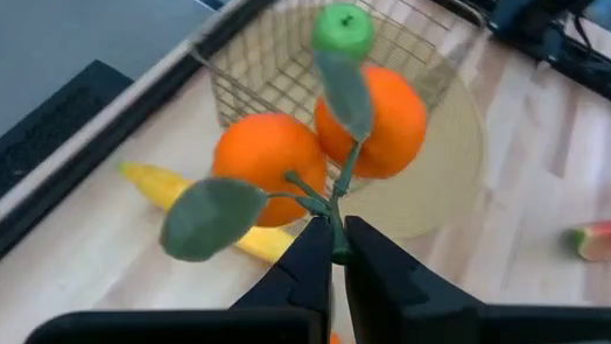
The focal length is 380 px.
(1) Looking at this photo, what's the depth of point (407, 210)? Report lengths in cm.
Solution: 45.5 centimetres, roughly.
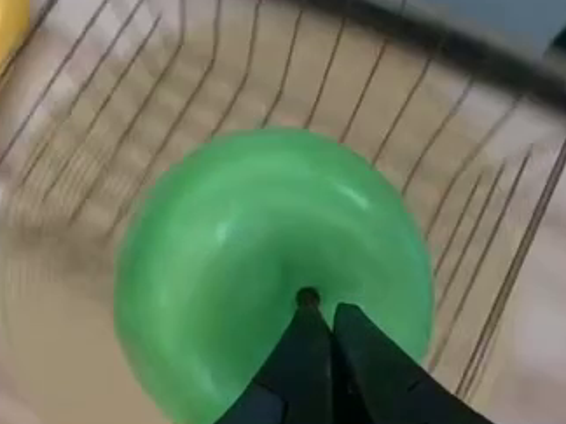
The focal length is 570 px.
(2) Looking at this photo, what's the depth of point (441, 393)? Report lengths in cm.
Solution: 7.0 centimetres, roughly.
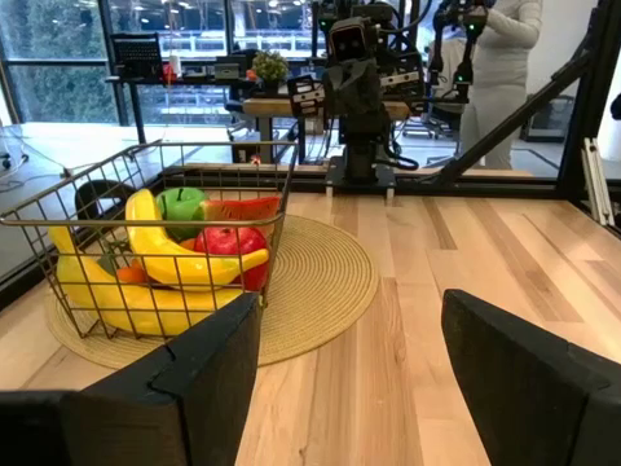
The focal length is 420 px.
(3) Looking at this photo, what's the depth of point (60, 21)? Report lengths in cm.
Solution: 423.5 centimetres, roughly.
